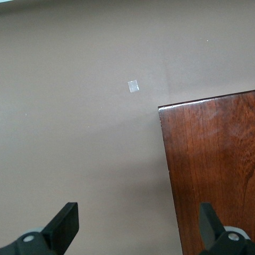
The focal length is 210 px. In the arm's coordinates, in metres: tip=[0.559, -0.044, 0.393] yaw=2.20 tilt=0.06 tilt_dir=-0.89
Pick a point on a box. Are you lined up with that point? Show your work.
Box: at (240, 170)
Going straight down, the gripper lands at: (157, 139)
Gap right in the image ≈ 0.149 m
Gap up in the image ≈ -0.025 m
Image right, in the arm's axes = (cos(yaw), sin(yaw)) = (cos(2.20), sin(2.20)) = (-0.589, 0.808)
Image up, in the arm's axes = (-sin(yaw), cos(yaw)) = (-0.808, -0.589)
Move = gap right × image right + gap up × image up = 0.149 × (-0.589, 0.808) + (-0.025) × (-0.808, -0.589) = (-0.068, 0.135) m
New position = tip + move = (0.559, -0.044) + (-0.068, 0.135) = (0.491, 0.091) m
Length of the move = √((-0.068)² + 0.135²) = 0.151 m
Lined up (within 0.02 m)? 0.151 ≥ 0.02, so no
